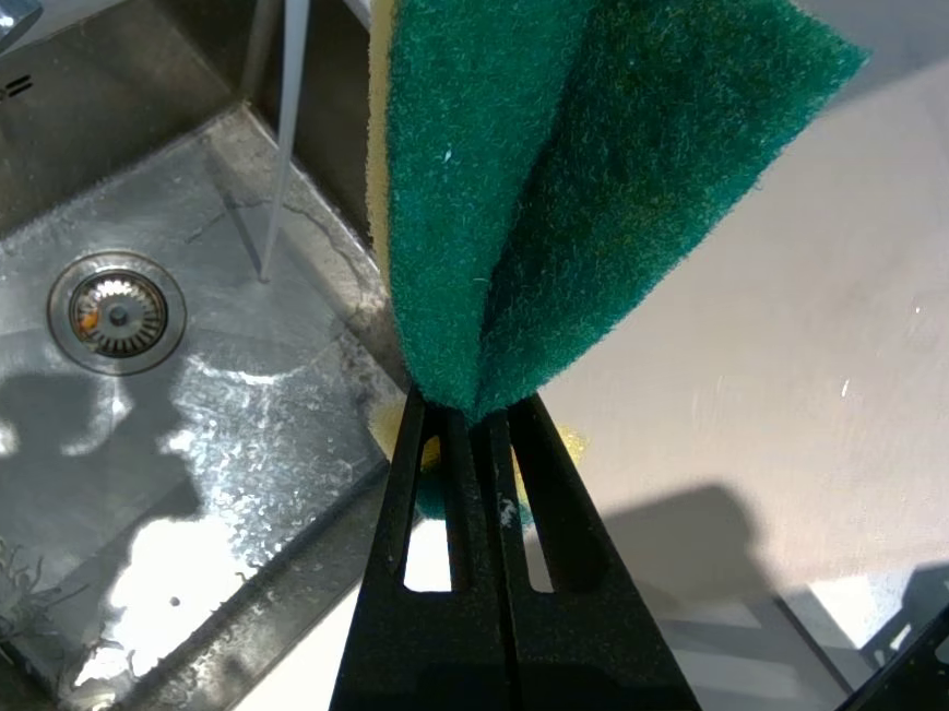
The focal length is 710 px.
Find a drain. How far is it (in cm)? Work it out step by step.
Pixel: (118, 315)
Endpoints: (51, 330), (182, 295)
Size in pixels = sqrt((182 - 51)^2 + (330 - 295)^2) = 136 px
Real size ≈ 11.4 cm
Depth = focal length * real size / size in pixels = 710 * 11.4 / 136 = 59.5 cm
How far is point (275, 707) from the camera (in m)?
0.39
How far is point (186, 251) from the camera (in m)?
0.66
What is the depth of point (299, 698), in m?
0.40
